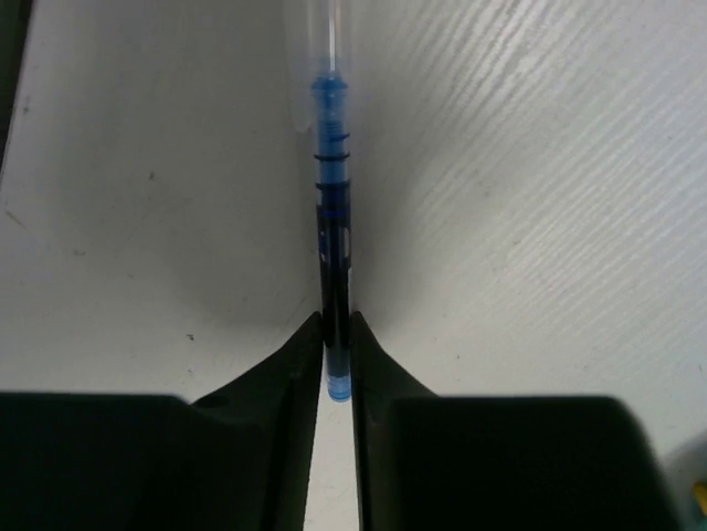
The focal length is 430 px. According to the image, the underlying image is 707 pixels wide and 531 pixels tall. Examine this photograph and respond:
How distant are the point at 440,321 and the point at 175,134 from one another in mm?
101

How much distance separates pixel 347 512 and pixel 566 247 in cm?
17.1

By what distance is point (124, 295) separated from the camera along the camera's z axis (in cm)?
14.4

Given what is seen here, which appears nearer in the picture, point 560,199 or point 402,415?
point 402,415

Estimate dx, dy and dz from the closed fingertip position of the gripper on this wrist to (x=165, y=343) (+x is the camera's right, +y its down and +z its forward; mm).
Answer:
(-62, 9, 6)

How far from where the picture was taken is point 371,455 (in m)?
0.048

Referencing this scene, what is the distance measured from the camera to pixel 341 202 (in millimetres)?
121

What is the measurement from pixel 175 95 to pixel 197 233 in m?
0.040

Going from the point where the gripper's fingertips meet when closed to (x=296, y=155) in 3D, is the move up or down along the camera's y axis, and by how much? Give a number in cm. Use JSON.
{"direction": "up", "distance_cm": 4.8}

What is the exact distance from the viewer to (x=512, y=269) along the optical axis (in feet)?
0.452

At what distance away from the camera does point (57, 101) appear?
0.360ft

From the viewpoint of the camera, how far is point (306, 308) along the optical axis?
14.7cm

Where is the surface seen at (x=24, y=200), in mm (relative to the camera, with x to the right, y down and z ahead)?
(-96, -21, 125)

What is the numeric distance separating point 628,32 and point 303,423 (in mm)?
119

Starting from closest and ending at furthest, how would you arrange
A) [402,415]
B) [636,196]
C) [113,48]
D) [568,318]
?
[402,415]
[113,48]
[636,196]
[568,318]

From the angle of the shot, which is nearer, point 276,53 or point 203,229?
point 276,53

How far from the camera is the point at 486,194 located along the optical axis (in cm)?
12.4

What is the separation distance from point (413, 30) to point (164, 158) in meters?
0.073

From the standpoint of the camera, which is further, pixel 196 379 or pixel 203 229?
pixel 196 379

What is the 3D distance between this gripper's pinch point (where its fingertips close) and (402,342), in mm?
26

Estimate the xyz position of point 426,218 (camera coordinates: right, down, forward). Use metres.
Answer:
(0.022, -0.016, 0.128)

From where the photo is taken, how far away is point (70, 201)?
0.411ft

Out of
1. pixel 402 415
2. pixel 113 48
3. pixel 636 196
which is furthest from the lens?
pixel 636 196

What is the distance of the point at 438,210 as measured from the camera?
12.7 cm

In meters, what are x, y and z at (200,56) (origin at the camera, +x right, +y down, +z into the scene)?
(-0.037, -0.052, 0.104)

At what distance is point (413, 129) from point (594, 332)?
99 mm

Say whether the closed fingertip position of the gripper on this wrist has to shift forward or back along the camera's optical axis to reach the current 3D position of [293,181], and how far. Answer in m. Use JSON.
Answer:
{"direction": "back", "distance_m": 0.028}
